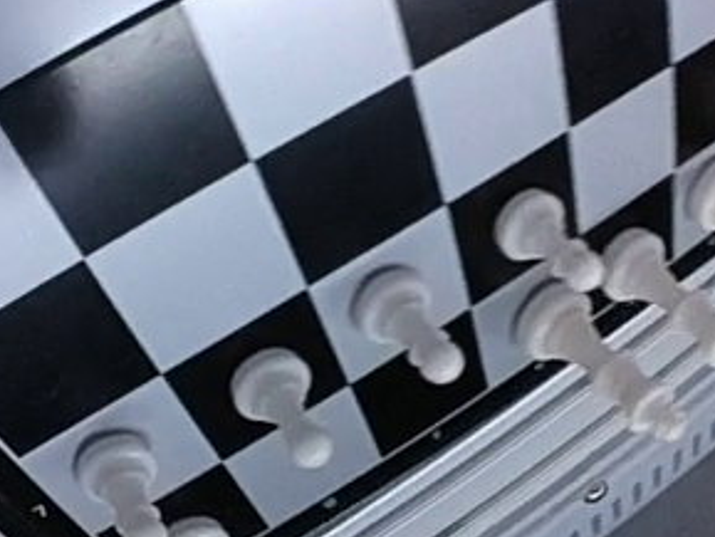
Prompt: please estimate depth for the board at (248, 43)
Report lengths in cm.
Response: Estimated at 12.9 cm.

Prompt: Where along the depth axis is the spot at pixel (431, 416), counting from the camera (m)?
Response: Roughly 0.209 m from the viewpoint.

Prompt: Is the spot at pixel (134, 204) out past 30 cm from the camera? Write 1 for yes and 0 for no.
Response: 0

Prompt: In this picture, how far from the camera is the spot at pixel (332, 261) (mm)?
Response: About 163 mm from the camera.

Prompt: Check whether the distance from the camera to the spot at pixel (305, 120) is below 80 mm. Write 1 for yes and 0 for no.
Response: 0

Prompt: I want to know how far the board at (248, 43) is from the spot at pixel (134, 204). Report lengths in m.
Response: I get 0.031 m.

